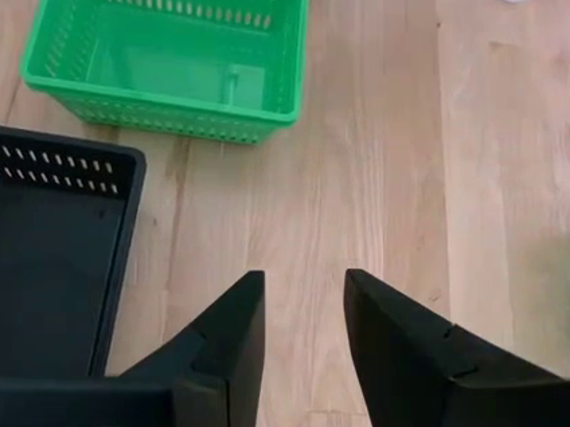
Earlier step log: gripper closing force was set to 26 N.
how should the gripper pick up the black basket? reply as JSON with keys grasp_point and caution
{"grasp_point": "one finger on each side of a rim wall", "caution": "lift slowly and keep it level so it doesn't tip"}
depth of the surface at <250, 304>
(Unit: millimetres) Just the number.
83
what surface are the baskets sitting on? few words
light wood-grain surface
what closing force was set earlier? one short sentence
The closing force was set to 26 N.
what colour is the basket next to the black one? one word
Green
